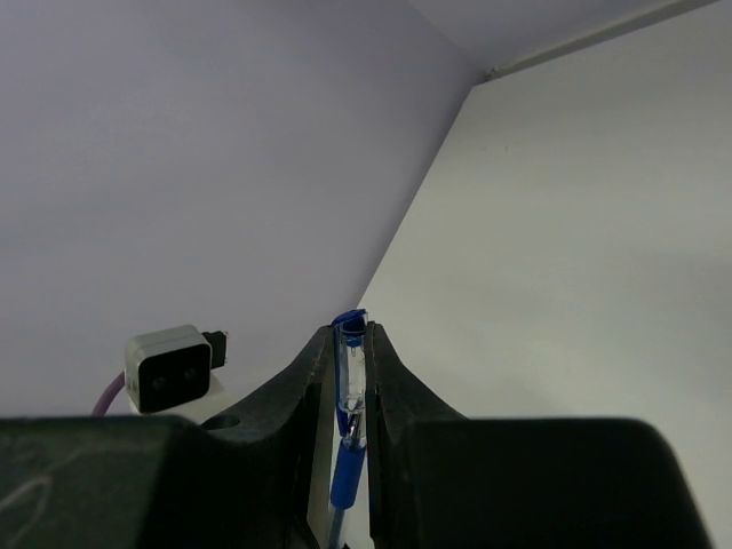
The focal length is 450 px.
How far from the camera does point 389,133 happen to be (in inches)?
29.02

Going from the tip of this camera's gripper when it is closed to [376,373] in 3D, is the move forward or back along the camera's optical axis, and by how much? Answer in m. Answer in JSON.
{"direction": "back", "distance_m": 0.048}

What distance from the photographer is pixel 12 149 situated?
55.7 centimetres

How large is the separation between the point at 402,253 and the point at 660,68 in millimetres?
397

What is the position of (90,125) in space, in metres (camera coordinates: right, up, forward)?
(-0.365, 0.201, 0.589)

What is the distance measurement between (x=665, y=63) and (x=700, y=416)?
0.342 m

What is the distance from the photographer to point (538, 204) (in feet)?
1.615

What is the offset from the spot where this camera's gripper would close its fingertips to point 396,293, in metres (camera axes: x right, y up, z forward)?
(0.046, -0.004, 0.518)

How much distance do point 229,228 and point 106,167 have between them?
177mm

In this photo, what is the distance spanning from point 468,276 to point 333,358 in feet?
1.430

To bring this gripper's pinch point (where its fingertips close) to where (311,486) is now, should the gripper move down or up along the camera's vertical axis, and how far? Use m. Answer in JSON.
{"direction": "down", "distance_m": 0.019}

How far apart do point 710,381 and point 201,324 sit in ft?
2.019

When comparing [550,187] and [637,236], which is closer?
[637,236]

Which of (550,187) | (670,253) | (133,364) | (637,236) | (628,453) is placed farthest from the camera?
(550,187)

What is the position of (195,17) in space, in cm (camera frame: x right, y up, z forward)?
(-23.7, 35.5, 61.1)

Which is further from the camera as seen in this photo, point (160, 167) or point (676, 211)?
point (160, 167)

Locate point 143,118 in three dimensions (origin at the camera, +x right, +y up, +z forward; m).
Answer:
(-0.305, 0.217, 0.609)

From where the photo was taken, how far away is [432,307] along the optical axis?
57.2 centimetres

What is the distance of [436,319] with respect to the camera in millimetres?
552

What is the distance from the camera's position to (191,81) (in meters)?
0.623

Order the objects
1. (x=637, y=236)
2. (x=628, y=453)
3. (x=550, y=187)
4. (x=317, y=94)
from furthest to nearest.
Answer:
(x=317, y=94) → (x=550, y=187) → (x=637, y=236) → (x=628, y=453)

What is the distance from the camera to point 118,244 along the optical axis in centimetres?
62.4

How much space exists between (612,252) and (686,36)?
0.756 ft

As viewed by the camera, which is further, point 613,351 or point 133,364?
point 613,351

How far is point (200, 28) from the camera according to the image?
61.5cm

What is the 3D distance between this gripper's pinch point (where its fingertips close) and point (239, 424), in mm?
80

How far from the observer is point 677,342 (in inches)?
12.02
